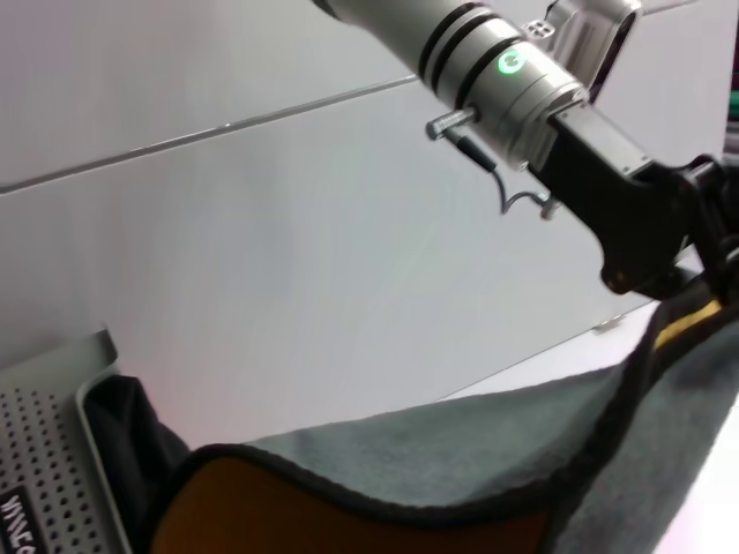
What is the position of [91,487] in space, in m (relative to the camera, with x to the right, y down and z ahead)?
(-0.176, 0.129, 0.435)

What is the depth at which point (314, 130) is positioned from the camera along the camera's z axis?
2.124ft

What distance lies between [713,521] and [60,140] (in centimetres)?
68.8

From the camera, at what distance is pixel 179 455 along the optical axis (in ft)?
1.731

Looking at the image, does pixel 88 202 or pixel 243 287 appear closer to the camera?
pixel 88 202

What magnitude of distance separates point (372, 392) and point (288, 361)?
0.414 feet

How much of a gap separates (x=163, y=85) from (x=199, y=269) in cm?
16.8

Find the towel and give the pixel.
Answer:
(520,443)

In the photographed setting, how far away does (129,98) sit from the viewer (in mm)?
559

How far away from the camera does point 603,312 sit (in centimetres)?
94.5

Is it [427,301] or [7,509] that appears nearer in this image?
[7,509]

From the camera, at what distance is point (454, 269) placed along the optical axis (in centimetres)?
79.8

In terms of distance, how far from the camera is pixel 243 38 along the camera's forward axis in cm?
58.4

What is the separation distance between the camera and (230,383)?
0.720m

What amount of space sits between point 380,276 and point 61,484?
1.297ft

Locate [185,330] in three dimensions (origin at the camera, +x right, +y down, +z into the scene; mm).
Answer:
(-183, 49, 669)

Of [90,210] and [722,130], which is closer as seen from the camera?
[90,210]

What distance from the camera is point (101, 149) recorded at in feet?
1.851

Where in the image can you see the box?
(52, 462)
